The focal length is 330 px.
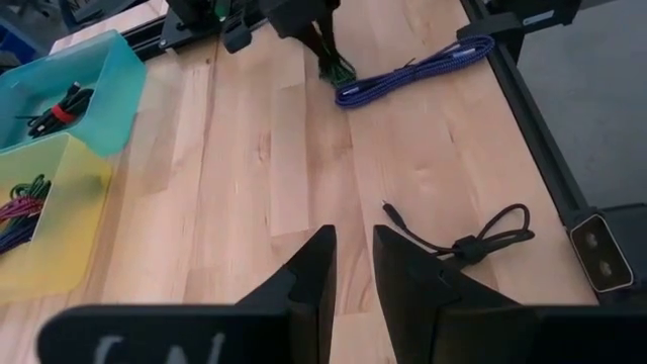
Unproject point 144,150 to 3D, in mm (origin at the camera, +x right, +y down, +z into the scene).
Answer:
(-246, -47, 440)

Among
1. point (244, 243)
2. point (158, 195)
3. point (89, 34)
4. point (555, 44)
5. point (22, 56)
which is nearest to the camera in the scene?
point (244, 243)

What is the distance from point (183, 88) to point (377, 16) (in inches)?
11.34

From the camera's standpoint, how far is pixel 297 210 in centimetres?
32.2

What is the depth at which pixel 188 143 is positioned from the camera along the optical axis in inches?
16.44

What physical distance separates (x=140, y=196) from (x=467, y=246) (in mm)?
373

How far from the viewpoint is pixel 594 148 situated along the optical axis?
1.030 metres

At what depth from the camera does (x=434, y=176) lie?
11.53 inches

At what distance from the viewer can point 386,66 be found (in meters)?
0.368

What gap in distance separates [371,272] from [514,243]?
0.109 m

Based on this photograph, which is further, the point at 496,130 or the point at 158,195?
the point at 158,195

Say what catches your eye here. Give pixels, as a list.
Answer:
- tied black cable [470,241]

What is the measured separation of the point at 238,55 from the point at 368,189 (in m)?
0.298

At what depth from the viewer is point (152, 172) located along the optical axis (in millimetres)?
415

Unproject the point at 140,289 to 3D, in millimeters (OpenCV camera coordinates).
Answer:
(-195, 109, 340)

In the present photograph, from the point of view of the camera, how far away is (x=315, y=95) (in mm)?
382

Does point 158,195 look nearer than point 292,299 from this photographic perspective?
No

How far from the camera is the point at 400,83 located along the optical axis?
0.344 meters
